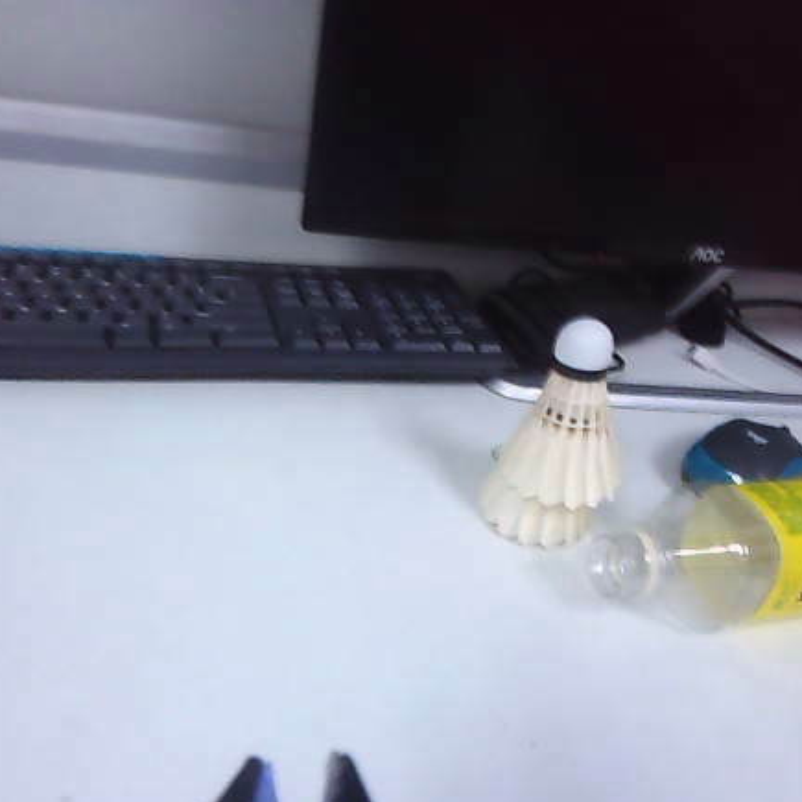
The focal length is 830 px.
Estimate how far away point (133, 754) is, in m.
0.289
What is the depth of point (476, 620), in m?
0.374
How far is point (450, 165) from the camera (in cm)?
49.4
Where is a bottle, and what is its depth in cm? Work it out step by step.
Location: (753, 552)
Endpoints: (753, 483), (774, 616)
Apparent size = sqrt((774 - 753)**2 + (616 - 483)**2) = 135 px
Actual size ~ 6.2 cm
Depth = focal length * actual size / apparent size = 830 * 6.2 / 135 = 38.1 cm
